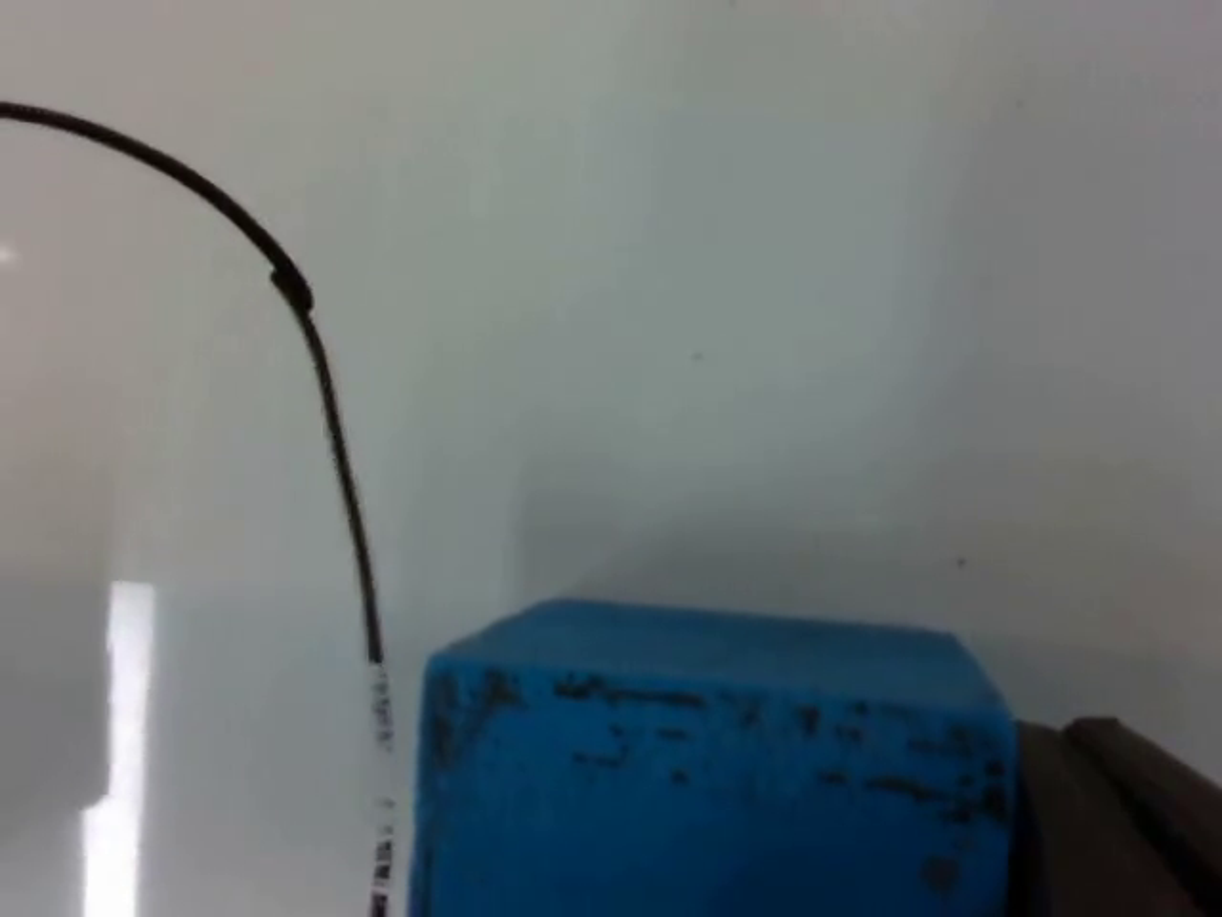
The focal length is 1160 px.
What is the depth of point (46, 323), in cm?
16.4
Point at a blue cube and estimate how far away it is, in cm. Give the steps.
Location: (707, 767)
Endpoints: (419, 759), (1016, 759)
Size in pixels = 1016 − 419 = 597 px
Physical size ≈ 4.9 cm
Distance = focal length × physical size / size in pixels = 1160 × 4.9 / 597 = 9.5 cm
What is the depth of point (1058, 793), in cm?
10.0
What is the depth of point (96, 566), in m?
0.16
